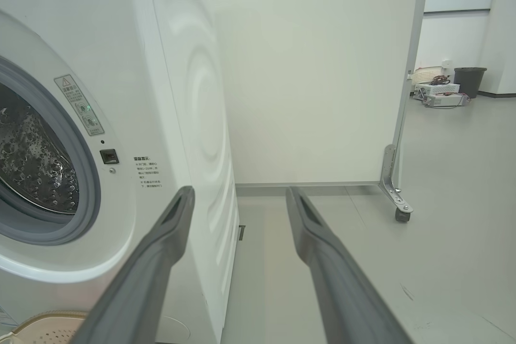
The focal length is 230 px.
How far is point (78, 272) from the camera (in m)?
0.463
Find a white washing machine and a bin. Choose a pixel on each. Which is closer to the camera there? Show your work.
White washing machine: pixel (193, 95), depth ≈ 40.4 cm
Bin: pixel (469, 79), depth ≈ 258.8 cm
Compare the depths: 40.4 < 258.8
Closer to the camera: white washing machine
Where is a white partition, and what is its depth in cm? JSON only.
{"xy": [307, 86], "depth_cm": 83.6}
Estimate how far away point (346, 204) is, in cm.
99.2
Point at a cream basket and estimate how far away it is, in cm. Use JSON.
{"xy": [44, 319], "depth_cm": 49.4}
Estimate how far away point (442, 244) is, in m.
0.722
